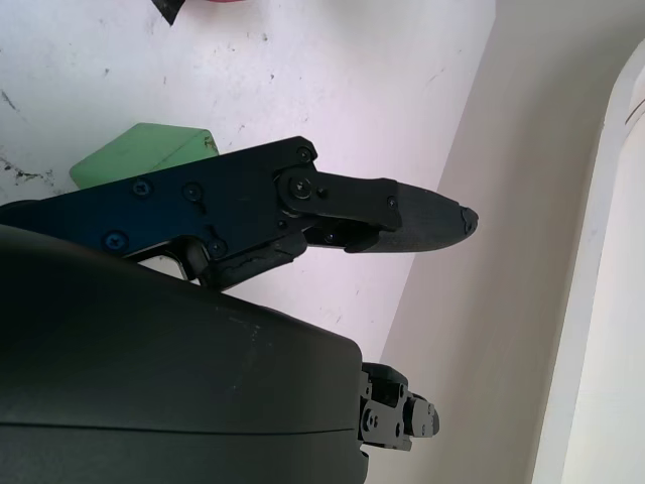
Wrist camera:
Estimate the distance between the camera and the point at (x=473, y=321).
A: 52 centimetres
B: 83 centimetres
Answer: B
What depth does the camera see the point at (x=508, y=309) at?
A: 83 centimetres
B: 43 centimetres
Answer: A
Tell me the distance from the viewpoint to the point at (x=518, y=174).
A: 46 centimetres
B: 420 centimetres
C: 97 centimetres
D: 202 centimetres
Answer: C
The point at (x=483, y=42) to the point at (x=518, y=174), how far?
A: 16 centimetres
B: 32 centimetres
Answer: B
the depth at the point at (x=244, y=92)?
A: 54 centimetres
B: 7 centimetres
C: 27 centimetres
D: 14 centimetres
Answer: C
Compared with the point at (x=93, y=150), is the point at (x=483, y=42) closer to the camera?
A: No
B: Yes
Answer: A
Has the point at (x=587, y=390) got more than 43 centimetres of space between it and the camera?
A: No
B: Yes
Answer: B
